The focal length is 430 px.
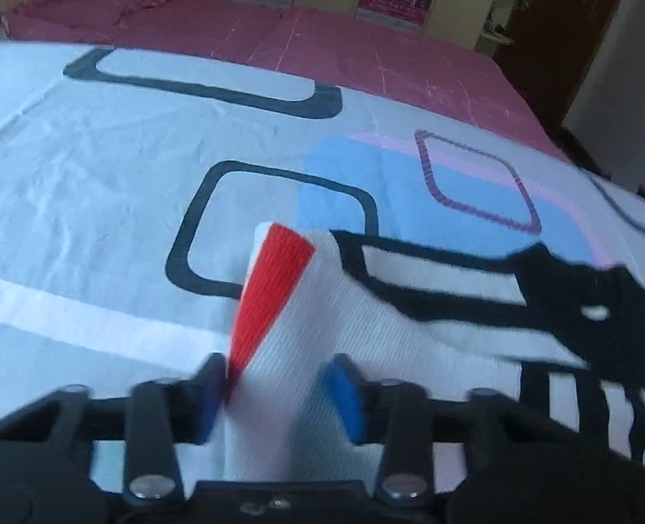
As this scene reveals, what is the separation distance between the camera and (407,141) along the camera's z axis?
1.125ft

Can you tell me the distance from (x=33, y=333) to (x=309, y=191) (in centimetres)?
17.3

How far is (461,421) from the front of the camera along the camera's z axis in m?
0.086

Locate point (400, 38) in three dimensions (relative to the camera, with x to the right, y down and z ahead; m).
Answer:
(0.329, -0.882, 1.523)

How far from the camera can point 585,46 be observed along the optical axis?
8.201 ft

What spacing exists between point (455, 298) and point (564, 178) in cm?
28.3

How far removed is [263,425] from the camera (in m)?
0.133

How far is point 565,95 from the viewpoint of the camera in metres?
2.810

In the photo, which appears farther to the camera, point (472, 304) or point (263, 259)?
point (472, 304)

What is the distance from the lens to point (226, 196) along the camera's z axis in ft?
0.766

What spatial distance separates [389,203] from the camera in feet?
0.893

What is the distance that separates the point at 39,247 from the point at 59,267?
0.018m

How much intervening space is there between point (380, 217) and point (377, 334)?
0.108m

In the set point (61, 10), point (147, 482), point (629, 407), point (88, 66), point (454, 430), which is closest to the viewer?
point (147, 482)

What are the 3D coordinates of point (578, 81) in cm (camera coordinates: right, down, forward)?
(204.3, -139.6, 271.4)

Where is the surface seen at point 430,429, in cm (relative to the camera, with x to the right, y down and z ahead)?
(2.2, 3.4, 8.0)

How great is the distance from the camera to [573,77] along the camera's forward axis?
2.690m

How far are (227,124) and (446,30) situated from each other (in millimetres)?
2356

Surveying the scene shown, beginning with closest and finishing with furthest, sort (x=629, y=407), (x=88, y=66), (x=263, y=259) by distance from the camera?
(x=263, y=259)
(x=629, y=407)
(x=88, y=66)

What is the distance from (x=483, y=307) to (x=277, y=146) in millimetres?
168

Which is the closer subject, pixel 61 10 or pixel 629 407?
pixel 629 407

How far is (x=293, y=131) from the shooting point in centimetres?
30.2

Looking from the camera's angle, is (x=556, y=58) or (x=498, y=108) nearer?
(x=498, y=108)
